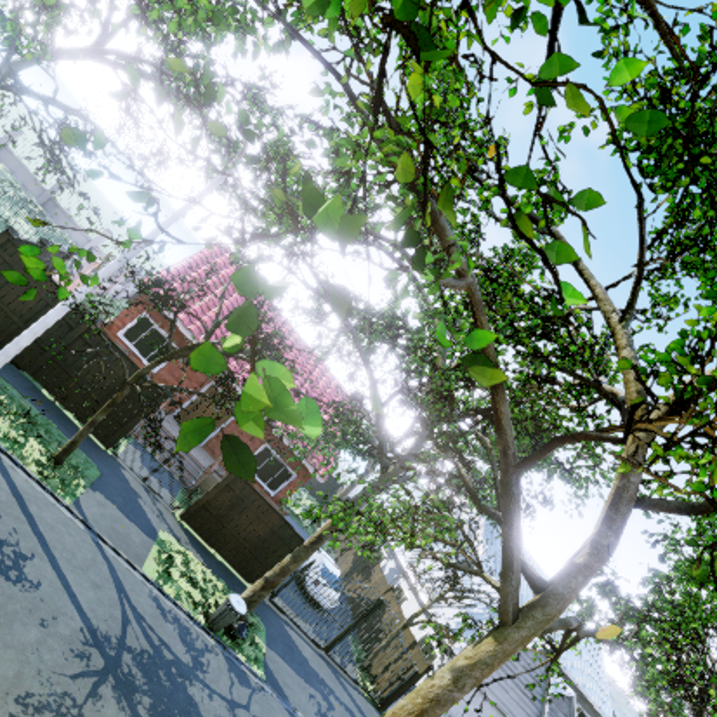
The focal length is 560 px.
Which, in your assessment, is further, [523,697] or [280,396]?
[523,697]

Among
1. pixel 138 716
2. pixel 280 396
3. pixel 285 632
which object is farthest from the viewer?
pixel 285 632

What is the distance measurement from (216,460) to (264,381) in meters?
21.2

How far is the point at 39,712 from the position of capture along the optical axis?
26.3 ft

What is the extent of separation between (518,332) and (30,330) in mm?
11064

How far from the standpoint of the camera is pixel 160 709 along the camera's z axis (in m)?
10.2

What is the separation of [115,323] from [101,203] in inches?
2480

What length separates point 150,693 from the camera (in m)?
10.3

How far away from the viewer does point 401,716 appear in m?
6.34

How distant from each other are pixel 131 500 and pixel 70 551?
161 inches

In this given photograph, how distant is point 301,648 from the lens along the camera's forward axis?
17.9 meters

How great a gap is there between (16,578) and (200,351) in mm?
10979

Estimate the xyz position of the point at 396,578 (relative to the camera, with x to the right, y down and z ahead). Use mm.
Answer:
(2155, 12447, 29636)

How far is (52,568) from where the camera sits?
36.0 ft

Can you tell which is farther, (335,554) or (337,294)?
(335,554)

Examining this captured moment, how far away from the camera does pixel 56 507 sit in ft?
42.1

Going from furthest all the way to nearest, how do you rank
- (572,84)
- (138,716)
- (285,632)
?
(285,632)
(138,716)
(572,84)

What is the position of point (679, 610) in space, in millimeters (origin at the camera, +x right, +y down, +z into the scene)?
(7255, 5704, 11553)

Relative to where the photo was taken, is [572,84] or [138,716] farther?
[138,716]

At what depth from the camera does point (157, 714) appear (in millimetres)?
9991

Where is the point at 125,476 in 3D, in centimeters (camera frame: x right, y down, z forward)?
(-706, 371, 1695)

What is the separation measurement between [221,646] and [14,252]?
12.2 metres

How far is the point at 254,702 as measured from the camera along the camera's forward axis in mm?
13119
